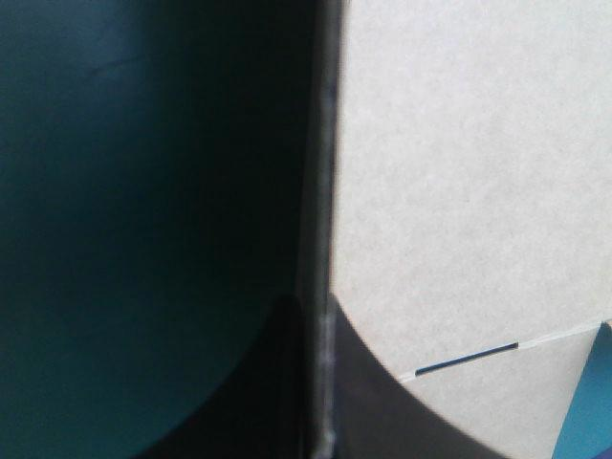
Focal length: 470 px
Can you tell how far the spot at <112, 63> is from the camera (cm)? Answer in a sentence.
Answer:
Seen from the camera, the spot at <112, 63> lies at a depth of 11.0 cm.
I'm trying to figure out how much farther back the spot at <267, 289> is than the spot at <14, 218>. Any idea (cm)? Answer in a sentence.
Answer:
The depth of the spot at <267, 289> exceeds that of the spot at <14, 218> by 3.8 cm.
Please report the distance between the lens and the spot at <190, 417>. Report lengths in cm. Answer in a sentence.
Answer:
The distance between the camera and the spot at <190, 417> comes out to 7.0 cm.
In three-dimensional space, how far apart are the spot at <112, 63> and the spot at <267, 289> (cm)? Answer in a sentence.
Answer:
The spot at <267, 289> lies at a distance from the spot at <112, 63> of about 7.9 cm.
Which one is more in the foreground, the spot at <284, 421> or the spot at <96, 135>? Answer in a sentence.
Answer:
Comparing how far the spot at <284, 421> and the spot at <96, 135> are from the camera, the nearer is the spot at <284, 421>.
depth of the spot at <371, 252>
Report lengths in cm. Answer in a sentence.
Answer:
The estimated depth of the spot at <371, 252> from the camera is 16.2 cm.
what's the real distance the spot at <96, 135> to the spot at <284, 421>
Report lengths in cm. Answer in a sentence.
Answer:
The Euclidean distance from the spot at <96, 135> to the spot at <284, 421> measures 8.1 cm.
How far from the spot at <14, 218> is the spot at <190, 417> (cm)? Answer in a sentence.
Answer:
The estimated distance from the spot at <14, 218> to the spot at <190, 417> is 7.3 cm.
